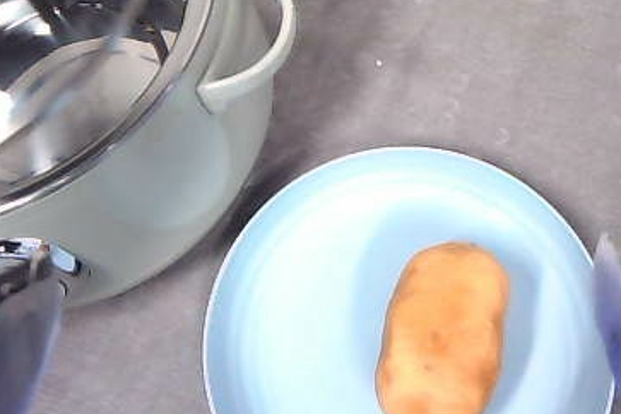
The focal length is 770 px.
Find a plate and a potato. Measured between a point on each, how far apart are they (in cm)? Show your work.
Plate: at (308, 274), depth: about 41.6 cm
Potato: at (438, 372), depth: about 33.7 cm
Difference across the image: about 6.5 cm
Depth difference = 41.6 - 33.7 = 7.9 cm
Total distance = sqrt(difference across the image^2 + depth difference^2) = sqrt(6.5^2 + 7.9^2) = 10.2 cm
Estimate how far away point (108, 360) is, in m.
0.42
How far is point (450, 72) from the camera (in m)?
0.47
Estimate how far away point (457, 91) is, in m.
0.47
